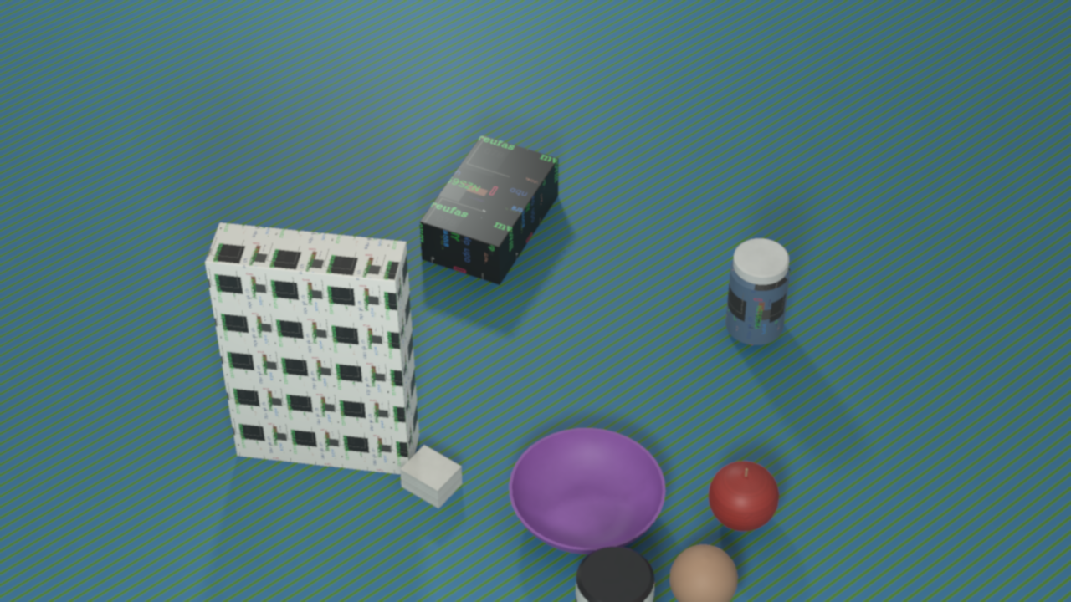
Of the ball located at (704,575) and the box located at (489,209), which sits deeper in the scene? Use a full sentence. Answer: As for the ball located at (704,575) and the box located at (489,209), the farther away is the box.
Under 3 feet from the camera, the bowl located at (586,490)? Return a boolean. Answer: False
Tell me the distance from the viewpoint to the spot at (248,210). Measure in feet. Use a full sentence. Answer: The camera is separated from the spot at (248,210) by 8.1 feet.
how far away is the box located at (489,209) from the ball located at (704,575)
Measure in feet. Use a full sentence. Answer: The segment joining the ball located at (704,575) and the box located at (489,209) has a length of 1.8 feet.
Depth estimate for the block located at (431,477), please. Measure in feet. Use a full sentence. Answer: The camera sees the block located at (431,477) at a depth of 7.1 feet.
From the camera's point of view, is the spot at (441,262) or the spot at (719,557) farther away? Use a full sentence. Answer: Comparing the spot at (441,262) and the spot at (719,557), the more distant object is the spot at (441,262).
Compute the depth of the spot at (527,292) in camera coordinates. Measure in feet. Use a full sentence. Answer: The spot at (527,292) appears at a camera distance of 7.8 feet.
Estimate the distance that separates the bowl located at (586,490) and the block located at (431,477). Measure in feet. Use a full sentence. Answer: The distance separating the bowl located at (586,490) and the block located at (431,477) is roughly 0.5 feet.
